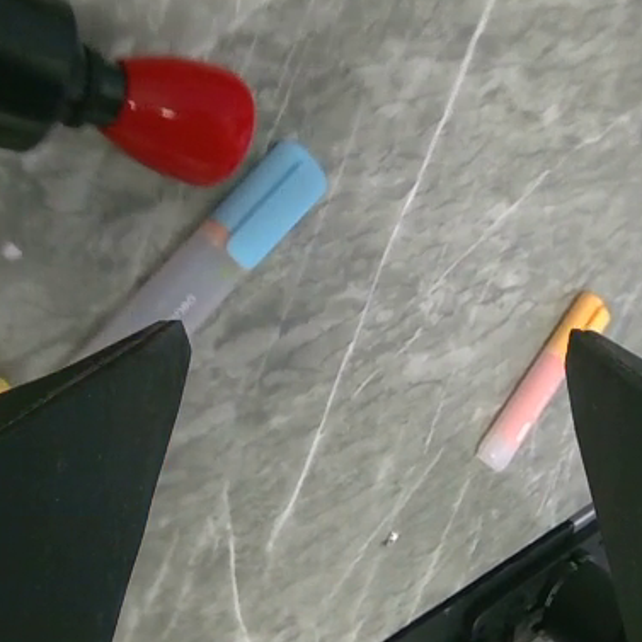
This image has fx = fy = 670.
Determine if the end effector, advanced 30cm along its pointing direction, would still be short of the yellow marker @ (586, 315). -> no
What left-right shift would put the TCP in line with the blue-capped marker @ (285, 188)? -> 3.4cm left
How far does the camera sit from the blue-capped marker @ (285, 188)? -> 22.3cm
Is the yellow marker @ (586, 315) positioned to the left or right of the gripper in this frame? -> right
